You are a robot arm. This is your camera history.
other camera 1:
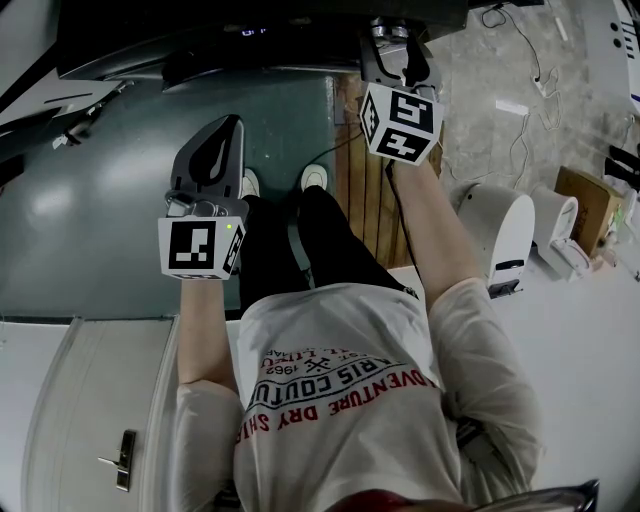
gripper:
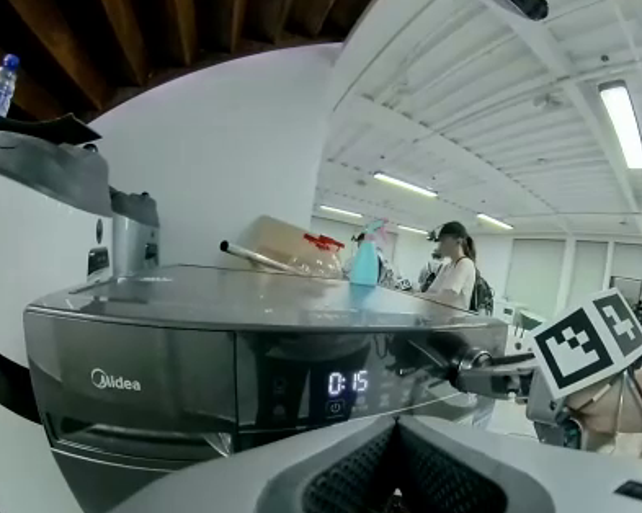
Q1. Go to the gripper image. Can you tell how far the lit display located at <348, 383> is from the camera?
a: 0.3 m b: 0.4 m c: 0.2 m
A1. c

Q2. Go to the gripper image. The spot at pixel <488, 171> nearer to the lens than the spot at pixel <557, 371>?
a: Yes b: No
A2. b

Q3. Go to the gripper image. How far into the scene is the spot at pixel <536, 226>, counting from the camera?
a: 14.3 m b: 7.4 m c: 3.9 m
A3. c

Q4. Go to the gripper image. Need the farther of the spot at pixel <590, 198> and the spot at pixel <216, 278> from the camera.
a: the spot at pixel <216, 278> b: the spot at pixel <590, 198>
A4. b

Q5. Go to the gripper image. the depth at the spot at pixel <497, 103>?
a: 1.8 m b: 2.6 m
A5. a

